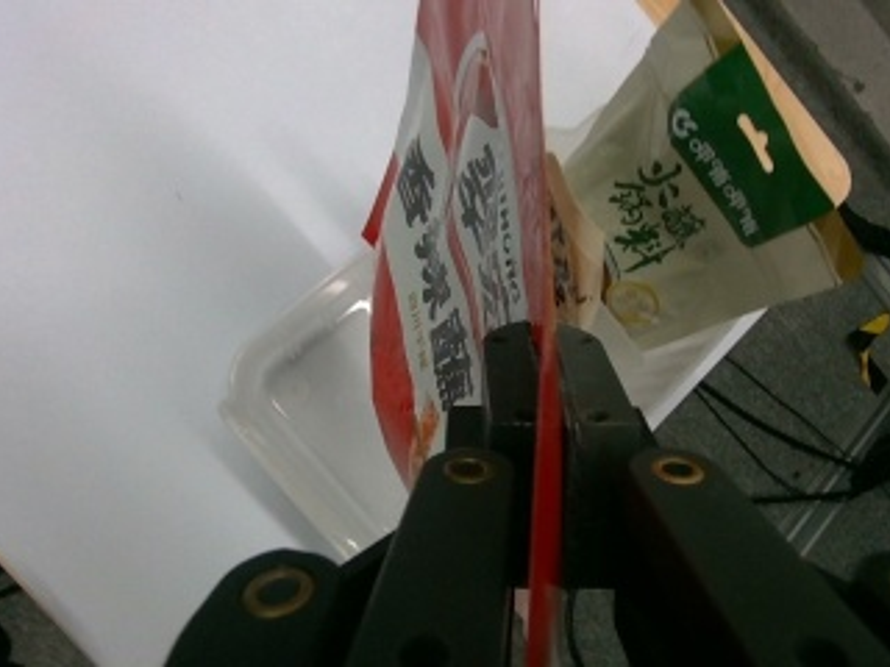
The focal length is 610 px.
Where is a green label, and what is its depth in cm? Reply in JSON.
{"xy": [769, 201], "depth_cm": 24.2}
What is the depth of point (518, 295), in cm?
11.1
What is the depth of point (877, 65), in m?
1.35
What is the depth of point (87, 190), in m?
0.31
